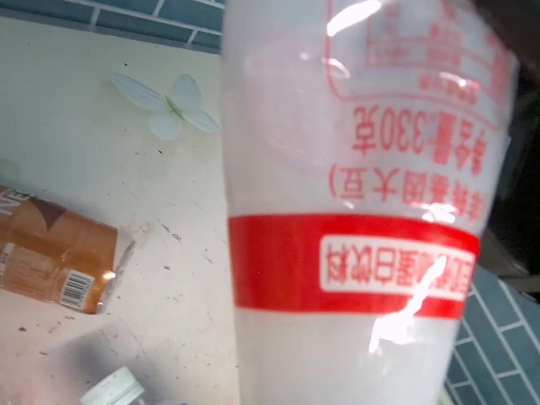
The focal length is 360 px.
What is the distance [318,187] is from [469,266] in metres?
0.032

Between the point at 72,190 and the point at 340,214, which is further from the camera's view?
the point at 72,190

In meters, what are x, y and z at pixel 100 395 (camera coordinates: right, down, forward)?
(-0.101, 0.112, 0.236)

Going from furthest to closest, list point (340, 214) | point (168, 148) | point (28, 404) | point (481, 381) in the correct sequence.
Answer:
point (481, 381) > point (168, 148) > point (28, 404) > point (340, 214)

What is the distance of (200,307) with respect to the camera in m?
0.347

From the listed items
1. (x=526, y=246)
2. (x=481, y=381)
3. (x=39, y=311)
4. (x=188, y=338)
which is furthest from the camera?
(x=481, y=381)

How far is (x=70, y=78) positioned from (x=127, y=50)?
8.3 centimetres

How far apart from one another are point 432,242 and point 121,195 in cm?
34.6

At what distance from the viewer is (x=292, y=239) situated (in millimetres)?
59

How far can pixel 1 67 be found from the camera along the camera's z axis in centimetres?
36.4

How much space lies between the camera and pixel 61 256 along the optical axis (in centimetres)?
25.1

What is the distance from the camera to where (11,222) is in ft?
0.816

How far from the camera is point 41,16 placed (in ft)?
1.432

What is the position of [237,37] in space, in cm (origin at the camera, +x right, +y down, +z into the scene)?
(-0.5, -2.6, 6.4)

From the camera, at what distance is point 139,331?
310 mm

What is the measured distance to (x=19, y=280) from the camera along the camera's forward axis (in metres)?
0.249

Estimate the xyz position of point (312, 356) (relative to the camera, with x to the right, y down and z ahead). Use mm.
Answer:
(7, 24, 59)

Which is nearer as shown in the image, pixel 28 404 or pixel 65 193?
pixel 28 404

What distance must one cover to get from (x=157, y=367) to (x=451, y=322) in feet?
0.952

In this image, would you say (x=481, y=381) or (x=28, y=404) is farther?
(x=481, y=381)

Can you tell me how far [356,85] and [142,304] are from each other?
308 millimetres

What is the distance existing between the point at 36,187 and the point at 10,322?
102mm

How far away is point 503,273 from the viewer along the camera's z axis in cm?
9.5
